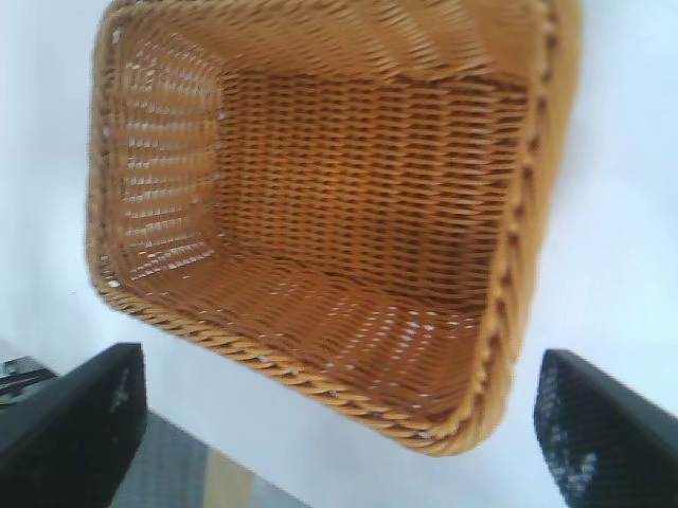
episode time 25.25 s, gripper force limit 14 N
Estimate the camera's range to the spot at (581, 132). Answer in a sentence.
Relative to the camera, the spot at (581, 132) sits at a depth of 25.3 cm.
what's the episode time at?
The episode time is 25.25 s.
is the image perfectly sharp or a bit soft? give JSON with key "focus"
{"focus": "a bit soft"}
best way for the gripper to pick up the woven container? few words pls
pinch the rim, lift gently
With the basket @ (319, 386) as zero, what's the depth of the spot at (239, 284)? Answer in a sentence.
Depth-wise, the spot at (239, 284) exceeds the basket @ (319, 386) by 9.2 cm.
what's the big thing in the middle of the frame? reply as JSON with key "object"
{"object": "wicker basket"}
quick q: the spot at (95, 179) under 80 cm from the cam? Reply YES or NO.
YES.
